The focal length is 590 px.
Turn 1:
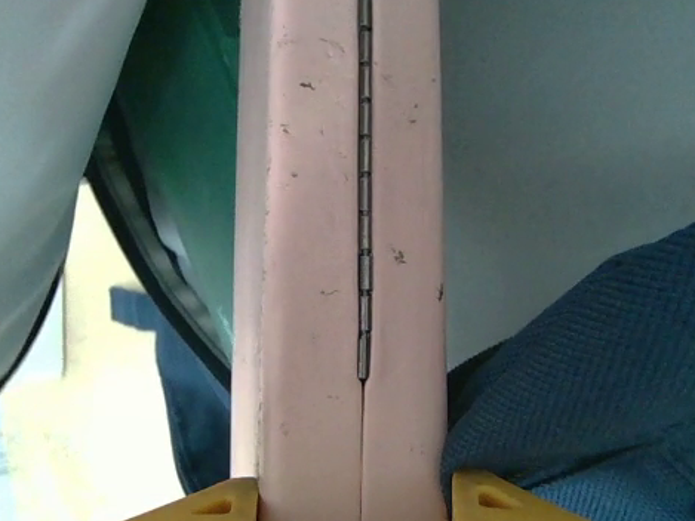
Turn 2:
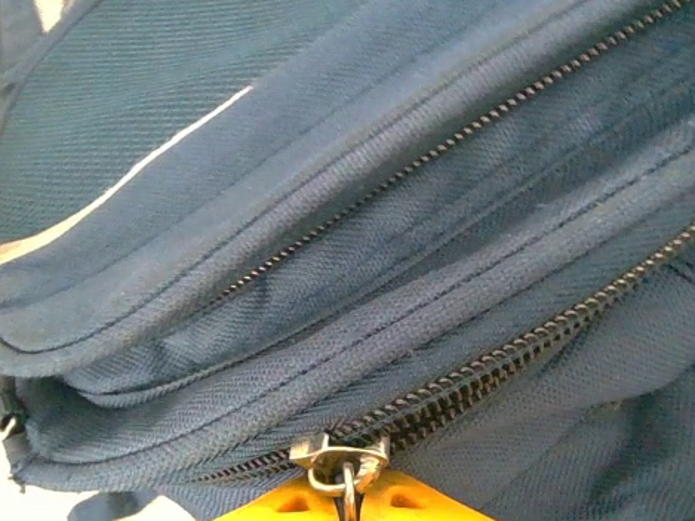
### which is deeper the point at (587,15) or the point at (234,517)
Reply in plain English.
Between the point at (587,15) and the point at (234,517), the one lying at greater depth is the point at (587,15).

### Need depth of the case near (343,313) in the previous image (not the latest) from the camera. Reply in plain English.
The depth at the case near (343,313) in the previous image (not the latest) is 8.7 cm.

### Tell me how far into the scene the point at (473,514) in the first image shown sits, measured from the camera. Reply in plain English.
The point at (473,514) in the first image shown has a depth from the camera of 7.5 cm.

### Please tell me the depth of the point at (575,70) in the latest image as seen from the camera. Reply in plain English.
The camera sees the point at (575,70) in the latest image at a depth of 10.7 cm.

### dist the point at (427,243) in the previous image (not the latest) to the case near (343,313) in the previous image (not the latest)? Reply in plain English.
The Euclidean distance from the point at (427,243) in the previous image (not the latest) to the case near (343,313) in the previous image (not the latest) measures 1.7 cm.

